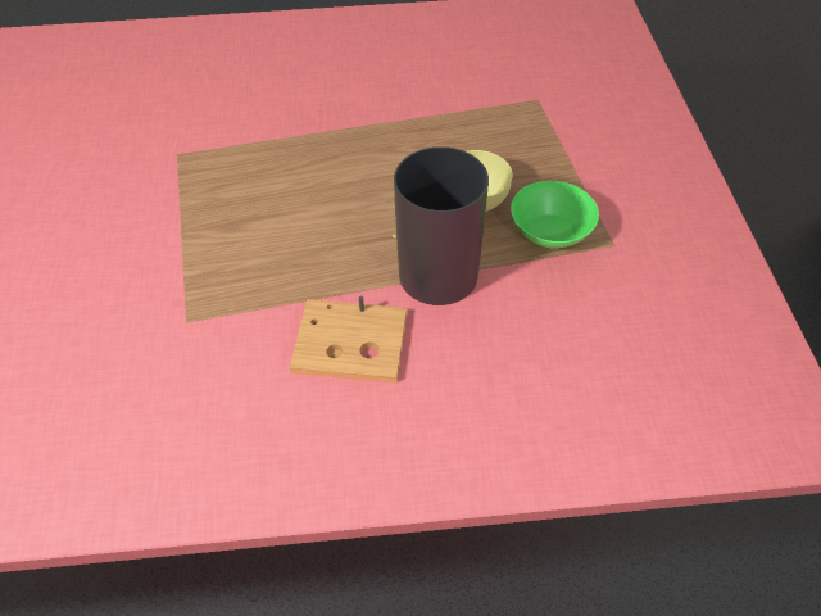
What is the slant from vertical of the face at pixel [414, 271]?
Approximately 1°.
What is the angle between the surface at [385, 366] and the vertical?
Approximately 90°.
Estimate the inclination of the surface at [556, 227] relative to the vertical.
Approximately 90°.
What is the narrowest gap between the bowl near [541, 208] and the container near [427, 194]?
Approximately 65 mm.
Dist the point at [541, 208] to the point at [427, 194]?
Approximately 204 mm.
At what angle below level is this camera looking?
Approximately 52°.
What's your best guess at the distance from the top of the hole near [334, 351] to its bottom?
Approximately 12 mm.
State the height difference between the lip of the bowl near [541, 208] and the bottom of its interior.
Approximately 41 mm.
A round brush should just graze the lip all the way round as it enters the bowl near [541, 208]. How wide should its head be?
Approximately 118 mm.
